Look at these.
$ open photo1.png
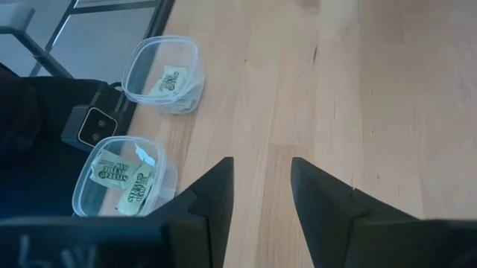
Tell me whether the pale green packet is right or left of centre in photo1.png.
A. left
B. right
A.
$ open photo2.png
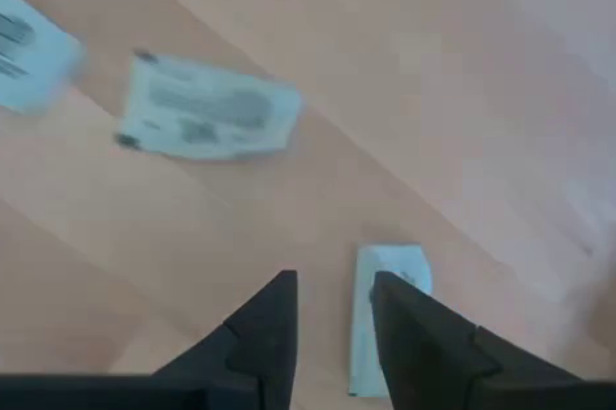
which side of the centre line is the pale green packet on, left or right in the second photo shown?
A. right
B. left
B.
